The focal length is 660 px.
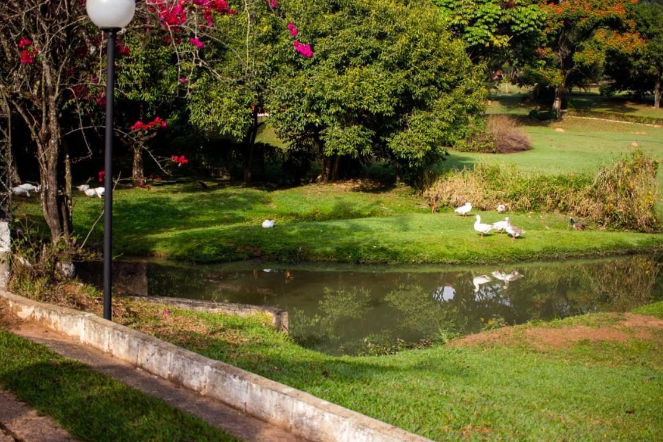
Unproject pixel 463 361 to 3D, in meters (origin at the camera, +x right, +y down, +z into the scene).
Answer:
(1.68, 1.79, 8.46)

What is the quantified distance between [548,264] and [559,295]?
2.78 metres

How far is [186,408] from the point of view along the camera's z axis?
16.5 ft

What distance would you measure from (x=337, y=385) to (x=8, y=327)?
3656 millimetres

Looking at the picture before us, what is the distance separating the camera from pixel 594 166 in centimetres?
2934

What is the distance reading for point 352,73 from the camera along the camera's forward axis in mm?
21687

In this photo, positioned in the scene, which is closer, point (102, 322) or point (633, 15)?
point (102, 322)

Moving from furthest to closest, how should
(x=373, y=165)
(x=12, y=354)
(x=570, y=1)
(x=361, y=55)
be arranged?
(x=570, y=1), (x=373, y=165), (x=361, y=55), (x=12, y=354)

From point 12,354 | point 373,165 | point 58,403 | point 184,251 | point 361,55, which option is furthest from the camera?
point 373,165

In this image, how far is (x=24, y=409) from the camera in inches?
189

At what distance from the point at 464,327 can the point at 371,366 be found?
4.55 meters

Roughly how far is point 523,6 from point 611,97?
73.4 feet

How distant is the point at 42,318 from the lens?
23.7ft

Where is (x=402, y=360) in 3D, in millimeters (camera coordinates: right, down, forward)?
(915, 1780, 8530)

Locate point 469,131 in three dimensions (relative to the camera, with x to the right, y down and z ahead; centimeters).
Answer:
(513, -333, 2457)

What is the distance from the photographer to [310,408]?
15.0ft

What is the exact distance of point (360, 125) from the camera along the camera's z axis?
2229 cm

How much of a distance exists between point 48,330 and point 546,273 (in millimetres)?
12119

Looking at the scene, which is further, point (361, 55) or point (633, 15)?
point (633, 15)

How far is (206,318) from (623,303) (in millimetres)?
8915

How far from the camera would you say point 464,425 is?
5080 millimetres

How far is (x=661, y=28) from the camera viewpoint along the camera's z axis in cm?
4796
